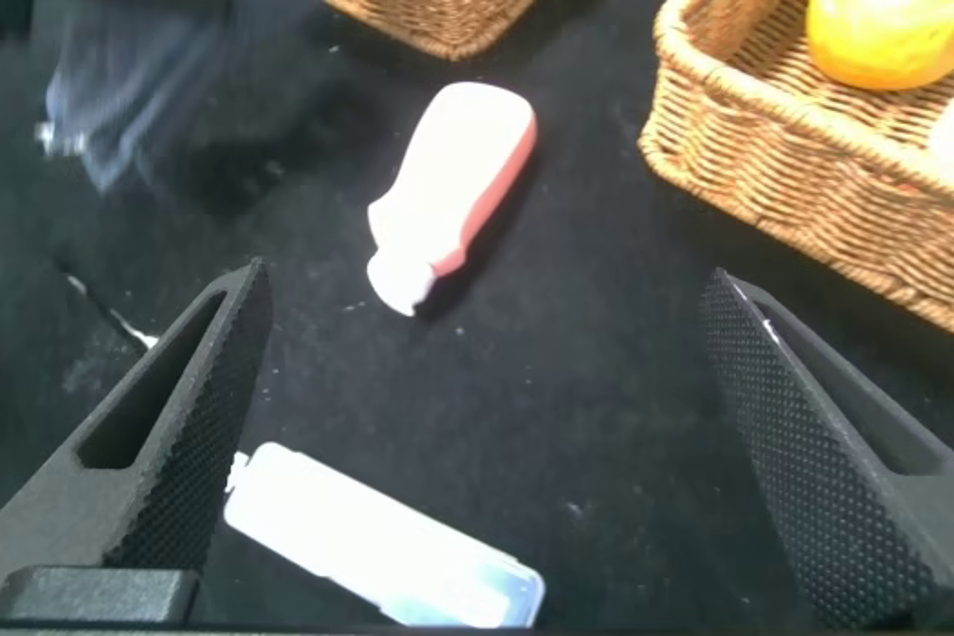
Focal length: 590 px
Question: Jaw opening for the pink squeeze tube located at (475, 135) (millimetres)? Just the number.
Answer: 48

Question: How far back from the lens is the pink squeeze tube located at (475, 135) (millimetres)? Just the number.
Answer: 273

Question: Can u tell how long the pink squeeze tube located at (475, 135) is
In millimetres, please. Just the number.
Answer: 115

